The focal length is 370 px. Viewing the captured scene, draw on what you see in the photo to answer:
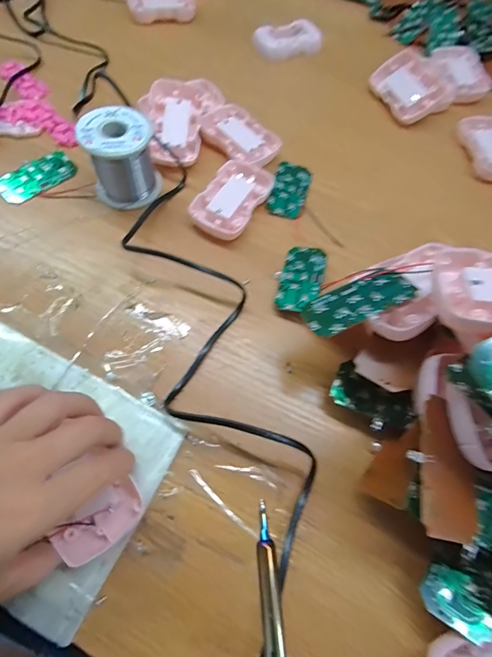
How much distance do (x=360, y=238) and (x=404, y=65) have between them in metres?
0.249

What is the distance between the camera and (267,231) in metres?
0.357

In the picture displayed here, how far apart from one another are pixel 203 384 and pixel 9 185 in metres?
0.283

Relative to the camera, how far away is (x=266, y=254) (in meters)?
0.345

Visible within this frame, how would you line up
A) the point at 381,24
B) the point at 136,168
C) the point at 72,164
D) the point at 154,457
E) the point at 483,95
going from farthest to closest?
the point at 381,24
the point at 483,95
the point at 72,164
the point at 136,168
the point at 154,457

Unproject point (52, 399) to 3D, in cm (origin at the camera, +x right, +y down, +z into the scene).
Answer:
(-10.9, 4.0, 20.6)

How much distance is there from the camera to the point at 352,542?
24.6 centimetres

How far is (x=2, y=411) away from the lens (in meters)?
0.194

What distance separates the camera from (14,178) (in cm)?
36.4

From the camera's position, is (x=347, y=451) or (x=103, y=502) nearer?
(x=103, y=502)

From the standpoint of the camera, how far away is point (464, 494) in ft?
0.669

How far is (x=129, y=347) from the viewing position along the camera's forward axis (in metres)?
0.296

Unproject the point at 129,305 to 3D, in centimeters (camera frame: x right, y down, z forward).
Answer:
(-9.9, -2.0, 31.2)

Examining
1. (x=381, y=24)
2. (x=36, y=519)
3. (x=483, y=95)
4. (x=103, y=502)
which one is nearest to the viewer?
(x=36, y=519)

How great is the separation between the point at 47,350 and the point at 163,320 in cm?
9.2

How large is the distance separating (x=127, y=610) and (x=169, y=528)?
49mm

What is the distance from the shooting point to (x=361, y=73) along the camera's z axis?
474mm

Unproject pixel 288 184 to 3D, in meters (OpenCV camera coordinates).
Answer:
(0.044, -0.150, 0.380)

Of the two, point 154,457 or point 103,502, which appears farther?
point 154,457

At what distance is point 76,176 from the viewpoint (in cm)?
37.2

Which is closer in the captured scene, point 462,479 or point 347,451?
point 462,479

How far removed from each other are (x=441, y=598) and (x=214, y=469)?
6.10 inches

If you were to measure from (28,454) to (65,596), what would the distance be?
0.349 feet
